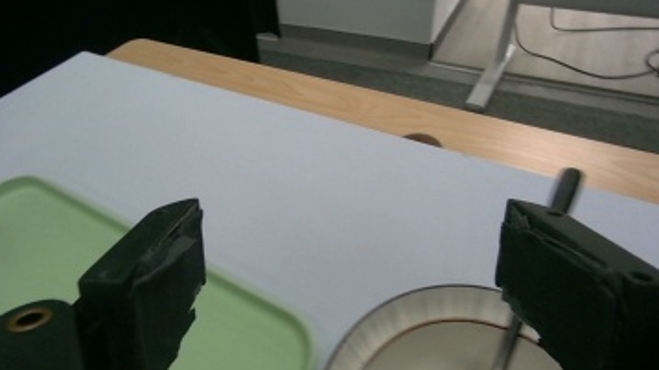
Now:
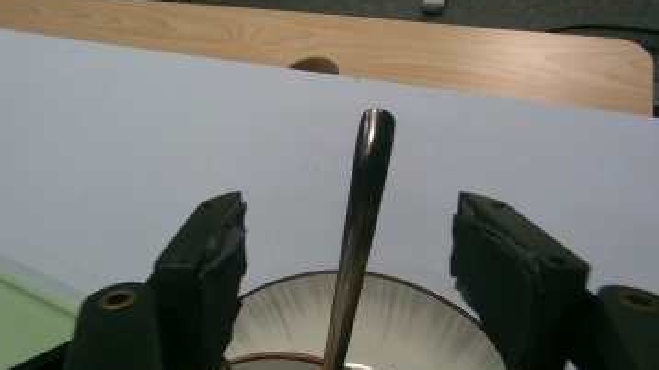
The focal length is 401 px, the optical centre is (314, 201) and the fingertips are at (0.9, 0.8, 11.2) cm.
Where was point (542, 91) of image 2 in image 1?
[612, 186]
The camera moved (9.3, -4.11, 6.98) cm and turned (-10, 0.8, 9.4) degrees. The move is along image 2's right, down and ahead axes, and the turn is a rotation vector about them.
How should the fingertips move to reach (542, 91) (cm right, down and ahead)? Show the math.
Match in image 1: (612, 186)
Lens distortion: small
Corrected for the turn = (612, 186) rotated by (10, -0.8, -9.4) degrees = (601, 66)
Disparity in x = 601 − 542 = 59 px
Pixels from centre = 601 − 314 = 287 px
Depth = (focal length × move right − pixels from centre × move ahead) ÷ disparity = (401 × 9.3 − 287 × 6.98) ÷ 59 = (3729.3 − 2003.26) ÷ 59 = 1726.04 ÷ 59 = 29.3 cm
Right of the camera ≈ 16.8 cm
Down from the camera ≈ -8.2 cm
From the fingertips = (right, down, depth) − fingertips = (16.8, -8.2, 29.3) − (0.9, 0.8, 11.2) = (15.9, -9.0, 18.1) cm
Between the fingers? no
